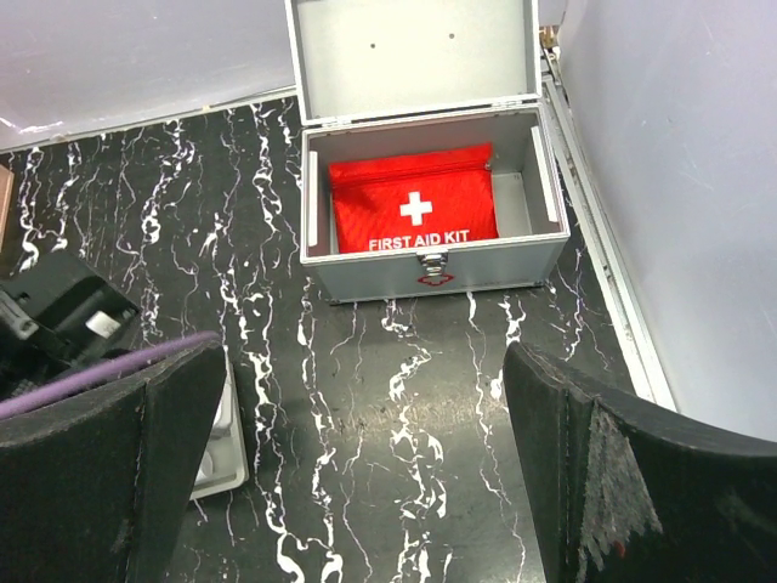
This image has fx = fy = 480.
Counting only the direction the gripper points, the white cross is ahead of the jaw tips by 33.6cm.
Lining my fingers up with the white cross takes a sideways move of 4.2cm to the right.
